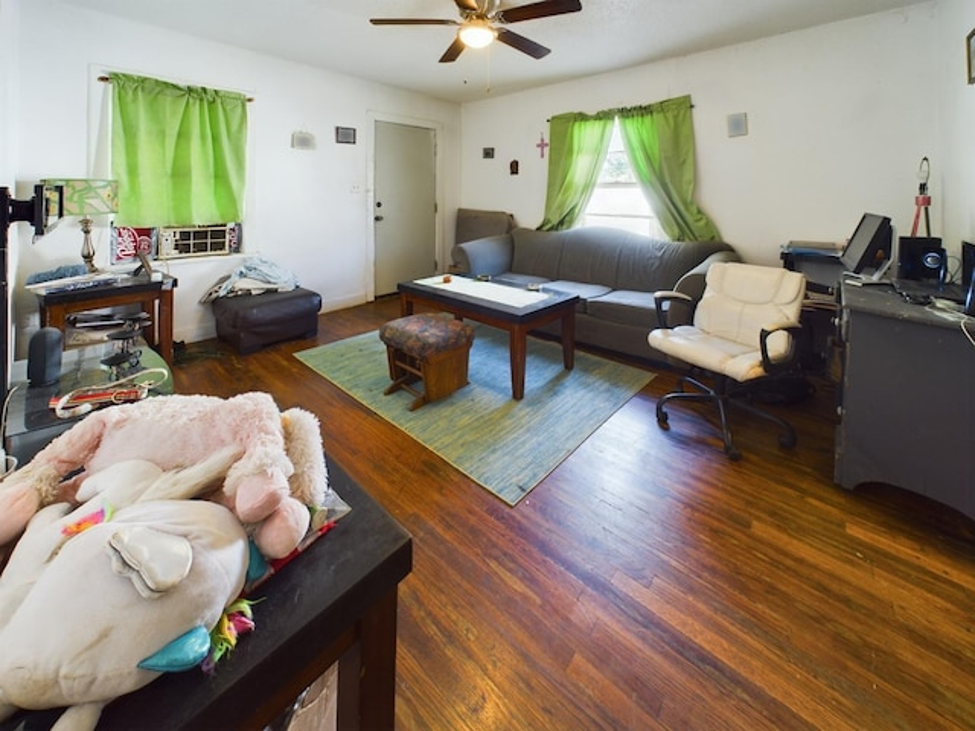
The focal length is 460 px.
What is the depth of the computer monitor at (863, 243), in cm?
253.3
